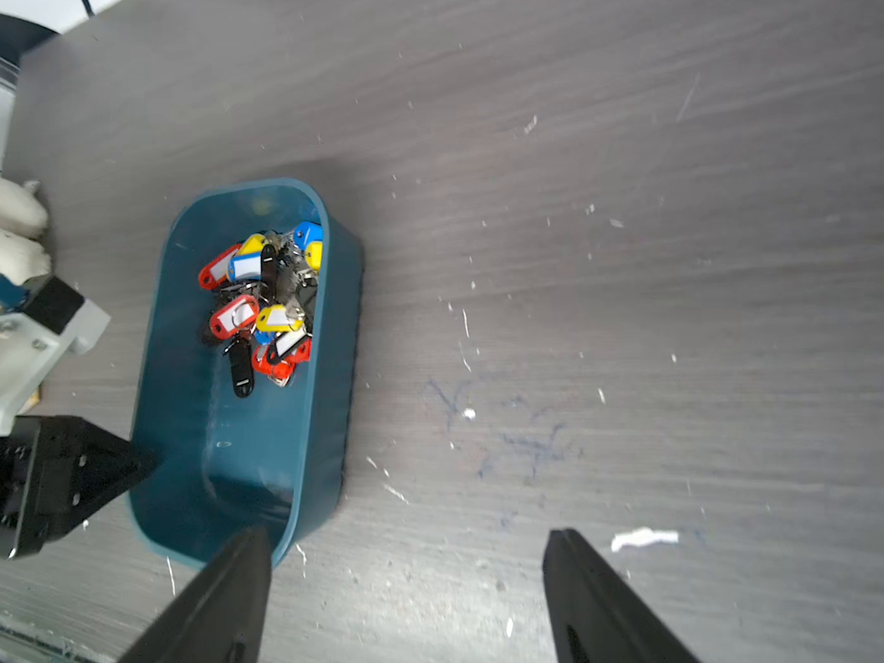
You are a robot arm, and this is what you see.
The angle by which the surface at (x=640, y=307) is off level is 0 deg.
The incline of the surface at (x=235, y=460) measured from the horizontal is 8 deg.
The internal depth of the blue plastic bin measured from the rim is 6.5 centimetres.
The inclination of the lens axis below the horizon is 66 deg.
